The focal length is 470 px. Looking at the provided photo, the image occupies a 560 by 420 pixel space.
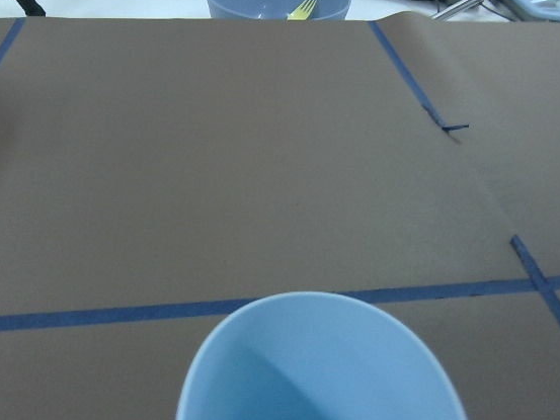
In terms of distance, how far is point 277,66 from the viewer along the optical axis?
481 mm

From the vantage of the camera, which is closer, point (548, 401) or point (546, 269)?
point (548, 401)

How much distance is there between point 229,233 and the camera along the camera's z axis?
30.9 centimetres

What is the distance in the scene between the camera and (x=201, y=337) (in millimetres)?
252

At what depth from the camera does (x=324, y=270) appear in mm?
292

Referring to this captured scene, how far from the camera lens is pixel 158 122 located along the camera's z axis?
39.5 cm

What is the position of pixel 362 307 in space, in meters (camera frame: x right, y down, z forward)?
(0.030, 0.036, 0.173)

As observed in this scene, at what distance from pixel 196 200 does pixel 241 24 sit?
30.2 cm

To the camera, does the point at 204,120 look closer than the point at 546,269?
No

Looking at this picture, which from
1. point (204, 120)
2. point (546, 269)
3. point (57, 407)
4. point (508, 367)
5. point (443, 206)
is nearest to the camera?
point (57, 407)

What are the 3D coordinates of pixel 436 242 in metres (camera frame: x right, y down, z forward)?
(0.105, 0.022, 0.316)

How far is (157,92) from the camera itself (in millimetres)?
429

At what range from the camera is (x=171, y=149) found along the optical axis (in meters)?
0.370

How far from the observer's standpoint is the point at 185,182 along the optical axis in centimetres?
34.3

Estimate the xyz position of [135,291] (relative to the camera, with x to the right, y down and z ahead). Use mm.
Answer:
(-84, 48, 271)

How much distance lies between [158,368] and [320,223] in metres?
0.143

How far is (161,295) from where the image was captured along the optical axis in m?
0.270

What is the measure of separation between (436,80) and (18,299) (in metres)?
0.418

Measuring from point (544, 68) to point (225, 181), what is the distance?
394 millimetres

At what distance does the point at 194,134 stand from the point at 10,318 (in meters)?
0.197

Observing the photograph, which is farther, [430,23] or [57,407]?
[430,23]

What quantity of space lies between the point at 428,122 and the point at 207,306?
269 mm

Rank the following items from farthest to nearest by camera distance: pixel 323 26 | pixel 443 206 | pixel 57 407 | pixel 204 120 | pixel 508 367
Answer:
pixel 323 26
pixel 204 120
pixel 443 206
pixel 508 367
pixel 57 407
